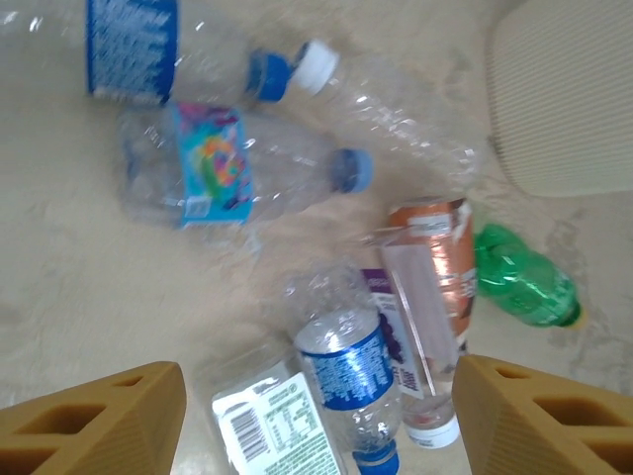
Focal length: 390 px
Where along the depth axis is the blue-labelled bottle @ column 346, row 381, counting from the camera, in centimetres? Return JSON.
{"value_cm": 23.0}
Estimate how far from the lens the point at column 136, row 328 is. I need it in centimetres. Return JSON.
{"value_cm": 22.6}
How much distance separates the camera from the point at column 167, row 372, in centimetres? Return JSON.
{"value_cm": 8.6}
